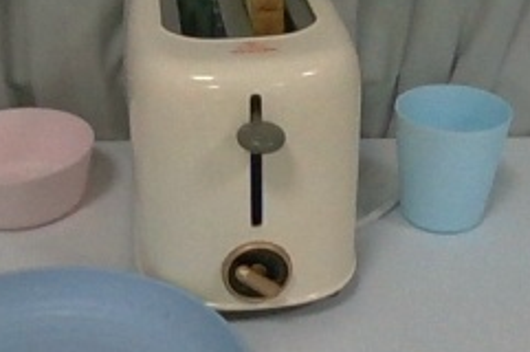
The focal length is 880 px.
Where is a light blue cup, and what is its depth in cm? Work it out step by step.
Pixel: (462, 161)
Edge pixels: (454, 84), (454, 232)
Size in the image = 232 - 84 = 148 px
Actual size ≈ 10.4 cm
Distance from the camera = focal length · actual size / size in the image = 880 · 10.4 / 148 = 61.8 cm
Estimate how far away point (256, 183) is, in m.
0.469
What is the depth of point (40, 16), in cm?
64.9
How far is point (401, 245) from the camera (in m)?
0.592
